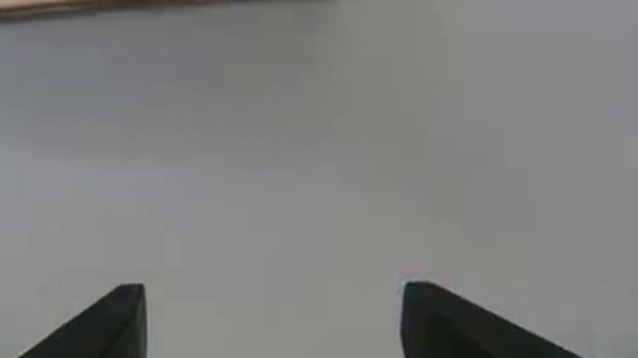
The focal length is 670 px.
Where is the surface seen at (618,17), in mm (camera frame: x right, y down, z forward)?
(88, -48, 218)

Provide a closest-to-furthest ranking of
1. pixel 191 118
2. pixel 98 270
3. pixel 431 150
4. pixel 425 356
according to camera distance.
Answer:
pixel 425 356 < pixel 431 150 < pixel 191 118 < pixel 98 270

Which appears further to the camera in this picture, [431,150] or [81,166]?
[81,166]

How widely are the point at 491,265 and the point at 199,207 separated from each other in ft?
0.384

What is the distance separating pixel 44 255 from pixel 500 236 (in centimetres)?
20.8

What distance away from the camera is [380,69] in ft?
0.804

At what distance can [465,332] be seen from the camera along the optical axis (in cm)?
8.8

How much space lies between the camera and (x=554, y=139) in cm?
23.1

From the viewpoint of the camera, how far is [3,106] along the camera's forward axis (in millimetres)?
304

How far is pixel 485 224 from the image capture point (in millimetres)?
245

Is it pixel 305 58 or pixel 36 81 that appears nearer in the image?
pixel 305 58

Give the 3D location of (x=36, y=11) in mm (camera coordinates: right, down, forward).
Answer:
(-124, -74, 284)

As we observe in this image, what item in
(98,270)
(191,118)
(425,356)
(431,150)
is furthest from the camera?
(98,270)

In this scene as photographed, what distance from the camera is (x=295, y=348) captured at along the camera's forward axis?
0.919 feet

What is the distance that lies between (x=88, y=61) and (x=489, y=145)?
168 millimetres

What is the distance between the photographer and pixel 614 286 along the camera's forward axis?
0.768 feet

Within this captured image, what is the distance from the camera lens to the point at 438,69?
23.8 centimetres

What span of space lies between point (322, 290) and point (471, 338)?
186mm

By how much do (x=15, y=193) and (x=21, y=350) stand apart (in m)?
0.086

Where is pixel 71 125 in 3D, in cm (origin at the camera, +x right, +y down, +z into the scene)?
(-11.2, -2.4, 29.3)

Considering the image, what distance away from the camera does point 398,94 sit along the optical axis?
9.62 inches
